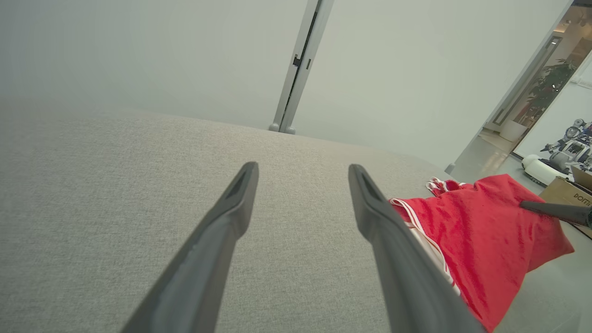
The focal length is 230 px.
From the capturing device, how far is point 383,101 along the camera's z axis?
36.82 inches

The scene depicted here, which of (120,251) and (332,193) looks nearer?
(120,251)

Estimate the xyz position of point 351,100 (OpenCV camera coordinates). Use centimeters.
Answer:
(21.8, -23.3, 89.9)

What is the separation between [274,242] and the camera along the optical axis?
9.96 inches

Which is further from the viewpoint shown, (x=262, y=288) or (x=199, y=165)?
(x=199, y=165)

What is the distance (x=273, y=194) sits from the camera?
0.315 m

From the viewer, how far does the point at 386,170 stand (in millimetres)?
511

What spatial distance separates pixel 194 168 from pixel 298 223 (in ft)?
0.530

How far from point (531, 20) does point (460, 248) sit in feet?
3.721

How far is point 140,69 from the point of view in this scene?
2.157ft

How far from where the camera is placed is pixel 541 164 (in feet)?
8.063

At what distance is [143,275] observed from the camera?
18.5 centimetres

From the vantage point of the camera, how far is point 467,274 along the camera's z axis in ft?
0.945

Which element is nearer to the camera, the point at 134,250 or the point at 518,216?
the point at 134,250

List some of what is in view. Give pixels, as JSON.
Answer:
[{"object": "potted plant", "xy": [550, 87]}, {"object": "cardboard box", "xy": [566, 196]}]

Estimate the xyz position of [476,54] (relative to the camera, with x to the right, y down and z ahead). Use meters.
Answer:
(0.736, -0.429, 0.900)

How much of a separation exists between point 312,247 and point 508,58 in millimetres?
1249

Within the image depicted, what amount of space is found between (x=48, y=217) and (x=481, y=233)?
517mm
